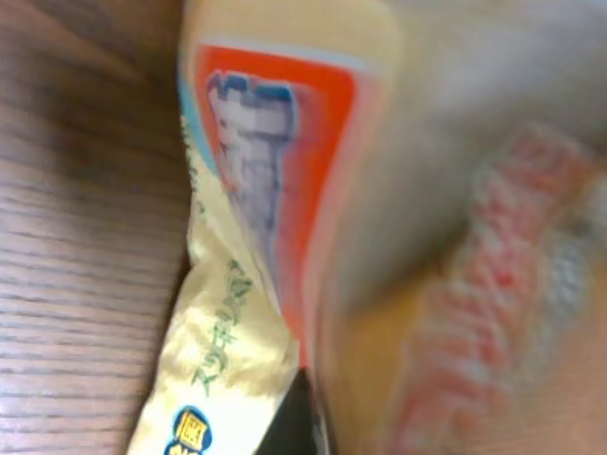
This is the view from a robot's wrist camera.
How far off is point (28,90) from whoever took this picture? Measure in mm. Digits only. 112
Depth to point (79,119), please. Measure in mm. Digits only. 118
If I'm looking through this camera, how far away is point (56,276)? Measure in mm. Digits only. 126
